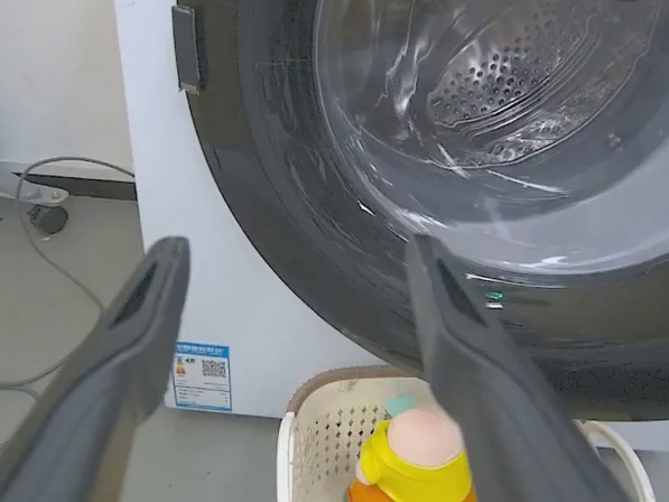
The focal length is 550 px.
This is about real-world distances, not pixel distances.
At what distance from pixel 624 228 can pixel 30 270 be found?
2.845ft

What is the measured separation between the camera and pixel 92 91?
0.973 m

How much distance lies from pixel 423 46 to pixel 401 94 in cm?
4.3

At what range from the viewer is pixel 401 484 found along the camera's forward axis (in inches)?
20.51

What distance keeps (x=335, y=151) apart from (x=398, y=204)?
3.14 inches

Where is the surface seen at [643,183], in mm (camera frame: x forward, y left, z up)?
(472, -263, 58)

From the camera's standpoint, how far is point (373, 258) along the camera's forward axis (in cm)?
47.5

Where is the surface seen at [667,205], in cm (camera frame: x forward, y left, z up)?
(46.8, -28.0, 3.8)

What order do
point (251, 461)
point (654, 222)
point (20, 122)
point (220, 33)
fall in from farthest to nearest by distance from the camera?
1. point (20, 122)
2. point (251, 461)
3. point (654, 222)
4. point (220, 33)

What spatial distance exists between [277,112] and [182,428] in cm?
43.5

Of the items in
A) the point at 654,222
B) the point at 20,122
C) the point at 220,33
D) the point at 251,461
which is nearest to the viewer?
the point at 220,33

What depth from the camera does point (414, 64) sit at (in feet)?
1.498

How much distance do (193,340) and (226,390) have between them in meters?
0.083

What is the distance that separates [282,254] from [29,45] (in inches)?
30.49

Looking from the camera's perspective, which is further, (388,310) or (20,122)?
(20,122)

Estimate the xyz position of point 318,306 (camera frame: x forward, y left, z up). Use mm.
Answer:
(475, 14, -48)

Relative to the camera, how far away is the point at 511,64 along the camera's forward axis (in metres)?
0.458

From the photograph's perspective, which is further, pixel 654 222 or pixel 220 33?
pixel 654 222

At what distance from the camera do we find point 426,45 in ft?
1.473

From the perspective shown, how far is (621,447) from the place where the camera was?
1.584 feet

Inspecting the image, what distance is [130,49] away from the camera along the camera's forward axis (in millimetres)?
408

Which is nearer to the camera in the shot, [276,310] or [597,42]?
[597,42]

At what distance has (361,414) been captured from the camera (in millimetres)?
579
